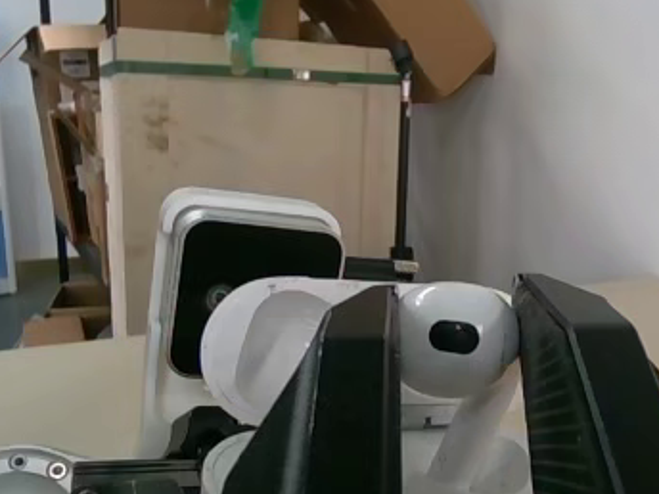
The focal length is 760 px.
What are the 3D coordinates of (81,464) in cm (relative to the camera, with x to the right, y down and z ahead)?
(-6.9, 6.1, 21.8)

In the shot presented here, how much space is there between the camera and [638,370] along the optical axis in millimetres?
69

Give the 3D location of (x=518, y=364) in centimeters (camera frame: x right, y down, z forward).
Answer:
(2.4, 1.5, 9.4)

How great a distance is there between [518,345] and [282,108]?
3.112 feet

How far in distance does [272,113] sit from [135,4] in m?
0.210

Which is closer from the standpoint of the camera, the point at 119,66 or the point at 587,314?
the point at 587,314

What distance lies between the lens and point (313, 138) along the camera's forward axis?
3.415ft

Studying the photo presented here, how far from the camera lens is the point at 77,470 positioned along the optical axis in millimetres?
217

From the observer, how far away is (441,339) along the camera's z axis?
9.4 cm

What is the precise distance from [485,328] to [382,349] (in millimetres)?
24

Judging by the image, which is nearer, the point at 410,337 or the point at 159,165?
the point at 410,337

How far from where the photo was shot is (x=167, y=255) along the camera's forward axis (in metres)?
0.207

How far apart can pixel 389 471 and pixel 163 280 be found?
0.157 metres

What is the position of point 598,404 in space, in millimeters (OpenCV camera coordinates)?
(24, 14, 65)

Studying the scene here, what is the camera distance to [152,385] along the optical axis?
22.6cm

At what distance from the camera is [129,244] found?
993 mm

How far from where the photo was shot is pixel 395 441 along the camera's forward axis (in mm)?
64

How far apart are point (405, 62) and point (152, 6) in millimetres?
335

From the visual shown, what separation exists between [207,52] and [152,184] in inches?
7.06

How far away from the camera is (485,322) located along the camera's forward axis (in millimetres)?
94
